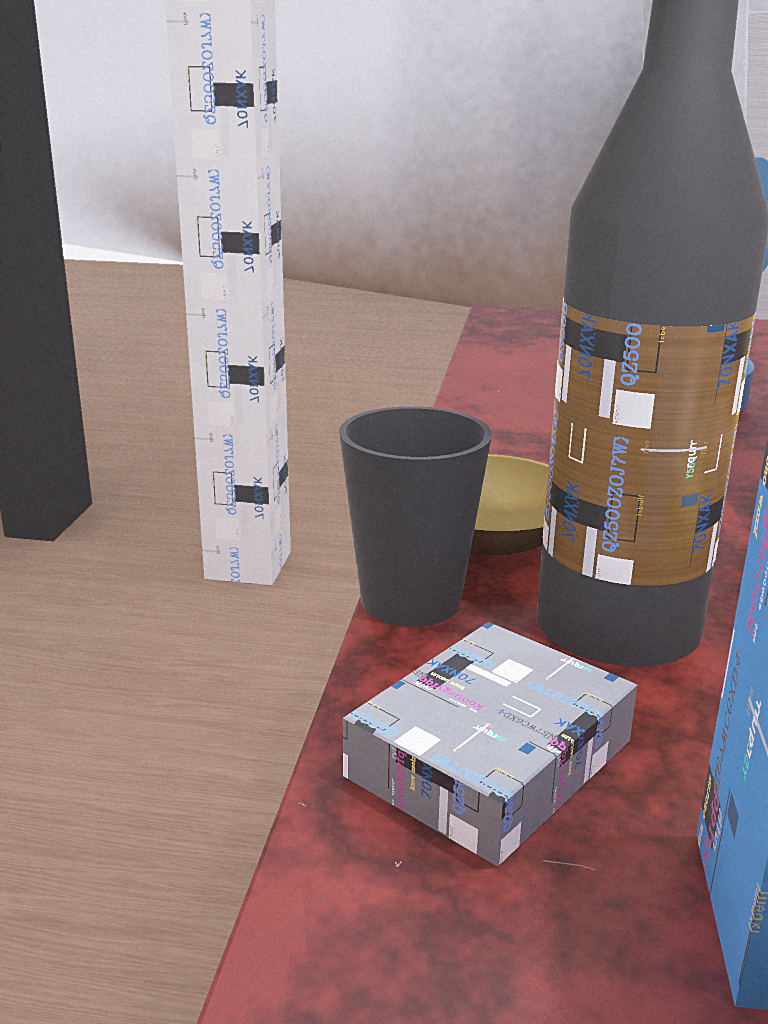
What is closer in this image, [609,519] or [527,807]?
[527,807]

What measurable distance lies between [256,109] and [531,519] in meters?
1.342

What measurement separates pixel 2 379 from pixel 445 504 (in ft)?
6.052

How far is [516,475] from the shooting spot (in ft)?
1.947

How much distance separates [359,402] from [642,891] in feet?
9.240

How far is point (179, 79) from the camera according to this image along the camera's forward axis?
5.541 feet

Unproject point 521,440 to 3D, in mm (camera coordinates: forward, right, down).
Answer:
(698, 93, -48)

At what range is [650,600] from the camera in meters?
0.434

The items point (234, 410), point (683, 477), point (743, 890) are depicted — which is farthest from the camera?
point (234, 410)

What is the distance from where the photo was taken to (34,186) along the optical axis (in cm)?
202.2

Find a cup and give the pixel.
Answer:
[413,508]

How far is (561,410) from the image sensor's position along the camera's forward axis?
1.410 feet

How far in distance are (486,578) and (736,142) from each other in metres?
0.234

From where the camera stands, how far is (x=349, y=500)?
0.466m

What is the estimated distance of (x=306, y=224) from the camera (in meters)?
4.514

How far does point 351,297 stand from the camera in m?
4.352

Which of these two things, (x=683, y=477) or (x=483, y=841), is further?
(x=683, y=477)

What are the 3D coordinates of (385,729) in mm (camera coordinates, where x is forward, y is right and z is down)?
(360, 1, 76)
